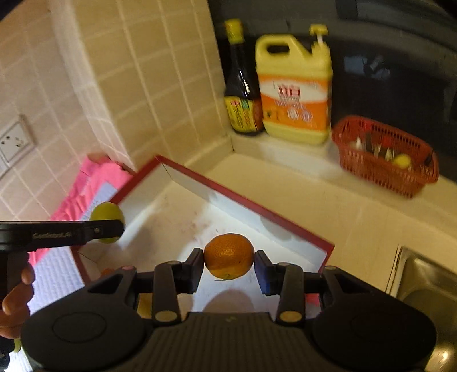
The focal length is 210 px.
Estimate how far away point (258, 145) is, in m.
0.464
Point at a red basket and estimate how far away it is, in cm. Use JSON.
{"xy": [407, 182], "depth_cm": 26.1}
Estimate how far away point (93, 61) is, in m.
0.219
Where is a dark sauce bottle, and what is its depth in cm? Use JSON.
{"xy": [242, 93], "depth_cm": 40.5}
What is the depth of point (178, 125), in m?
0.395
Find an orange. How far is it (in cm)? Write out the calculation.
Position in the image: (229, 255)
Opposite edges: (228, 233), (228, 279)
Apparent span = 279 - 233 = 46 px
Real span ≈ 3.1 cm
Depth = focal length × real span / apparent span = 210 × 3.1 / 46 = 14.2 cm
